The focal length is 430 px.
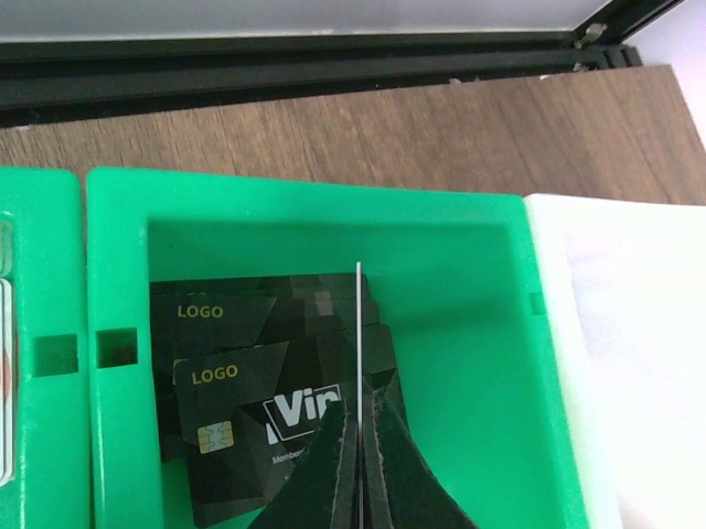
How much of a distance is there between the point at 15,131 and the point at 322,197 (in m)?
0.121

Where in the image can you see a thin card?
[360, 320]

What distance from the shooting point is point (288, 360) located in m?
0.161

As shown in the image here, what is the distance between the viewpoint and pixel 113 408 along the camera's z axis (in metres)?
0.076

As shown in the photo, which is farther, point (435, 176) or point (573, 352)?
point (435, 176)

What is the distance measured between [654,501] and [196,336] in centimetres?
22.8

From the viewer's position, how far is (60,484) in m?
0.072

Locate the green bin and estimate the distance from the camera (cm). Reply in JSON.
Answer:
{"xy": [474, 332], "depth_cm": 14.8}

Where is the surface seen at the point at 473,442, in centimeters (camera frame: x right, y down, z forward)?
(4.1, 6.1, 15.1)

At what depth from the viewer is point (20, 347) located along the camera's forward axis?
7.4 centimetres

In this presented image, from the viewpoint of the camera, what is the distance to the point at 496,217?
0.130 m

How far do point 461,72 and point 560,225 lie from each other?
19.8 cm

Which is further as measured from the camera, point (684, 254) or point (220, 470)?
point (684, 254)

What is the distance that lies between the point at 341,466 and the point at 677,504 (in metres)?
0.220

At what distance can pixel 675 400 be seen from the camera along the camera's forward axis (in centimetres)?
20.3

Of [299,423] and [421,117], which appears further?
[421,117]

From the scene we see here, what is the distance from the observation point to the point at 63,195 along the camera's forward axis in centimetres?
8.2

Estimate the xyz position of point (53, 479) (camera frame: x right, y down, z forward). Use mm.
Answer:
(-51, 36, 72)

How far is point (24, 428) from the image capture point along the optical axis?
0.072 metres
